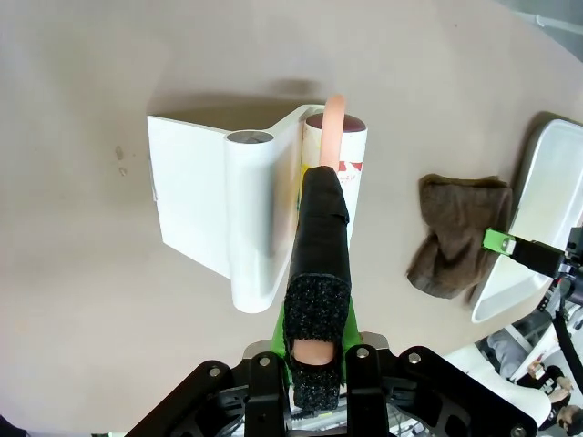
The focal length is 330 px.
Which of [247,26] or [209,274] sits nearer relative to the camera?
[247,26]

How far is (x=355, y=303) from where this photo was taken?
0.39 meters

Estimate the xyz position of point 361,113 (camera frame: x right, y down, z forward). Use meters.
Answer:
(0.052, -0.101, 0.255)

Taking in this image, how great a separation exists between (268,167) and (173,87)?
0.11 metres

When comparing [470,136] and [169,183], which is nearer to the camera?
[169,183]

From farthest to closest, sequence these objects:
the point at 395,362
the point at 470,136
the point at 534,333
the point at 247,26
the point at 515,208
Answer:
1. the point at 534,333
2. the point at 515,208
3. the point at 470,136
4. the point at 247,26
5. the point at 395,362

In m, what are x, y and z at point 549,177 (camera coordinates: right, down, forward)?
(0.409, -0.095, 0.419)

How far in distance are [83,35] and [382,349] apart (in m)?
0.24

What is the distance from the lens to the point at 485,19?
23.9 cm

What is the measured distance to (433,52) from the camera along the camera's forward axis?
0.800 ft

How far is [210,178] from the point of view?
0.612 ft

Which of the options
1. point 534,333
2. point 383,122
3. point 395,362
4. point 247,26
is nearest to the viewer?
point 395,362

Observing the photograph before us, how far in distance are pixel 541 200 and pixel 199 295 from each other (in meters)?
0.53

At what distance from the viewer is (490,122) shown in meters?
0.31

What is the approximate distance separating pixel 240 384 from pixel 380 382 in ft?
0.15

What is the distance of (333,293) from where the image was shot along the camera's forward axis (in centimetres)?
9.9

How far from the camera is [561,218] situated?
0.51 meters

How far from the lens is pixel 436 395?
8.5 centimetres

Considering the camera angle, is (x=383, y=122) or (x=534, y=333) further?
(x=534, y=333)

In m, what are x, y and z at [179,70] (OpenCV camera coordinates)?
(-0.079, -0.110, 0.190)

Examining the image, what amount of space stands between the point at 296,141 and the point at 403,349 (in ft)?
1.46

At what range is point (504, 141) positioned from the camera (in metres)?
0.34

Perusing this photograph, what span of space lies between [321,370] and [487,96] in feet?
1.09
